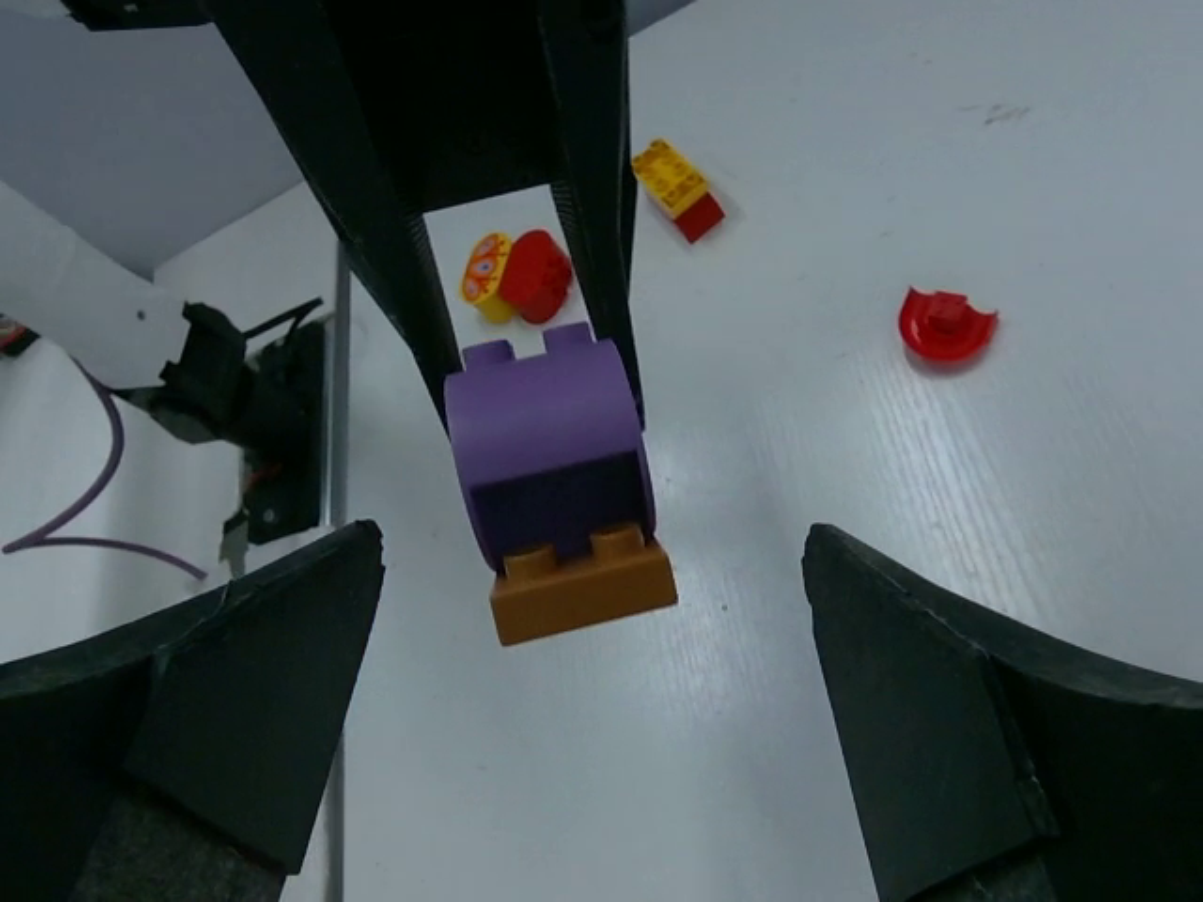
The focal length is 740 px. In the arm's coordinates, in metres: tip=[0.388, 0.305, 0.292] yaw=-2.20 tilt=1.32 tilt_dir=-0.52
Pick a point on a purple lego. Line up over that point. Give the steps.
Purple lego: at (546, 433)
Going straight down, the gripper lands at: (590, 538)
Gap right in the picture ≈ 0.007 m (measured in the arm's xy plane; from this camera angle, the point appears left of the landing spot)
Gap up in the picture ≈ 0.009 m
Picture right, in the arm's axes = (cos(yaw), sin(yaw)) = (cos(-2.20), sin(-2.20)) = (-0.589, -0.808)
Picture up, in the arm's axes = (-sin(yaw), cos(yaw)) = (0.808, -0.589)
Move = gap right × picture right + gap up × picture up = 0.007 × (-0.589, -0.808) + 0.009 × (0.808, -0.589) = (0.003, -0.011) m
Target = tip + move = (0.388, 0.305) + (0.003, -0.011) = (0.391, 0.294) m
Distance to move = √(0.003² + (-0.011)²) = 0.011 m
Lined up already (within 0.02 m)? 0.011 < 0.02, so yes
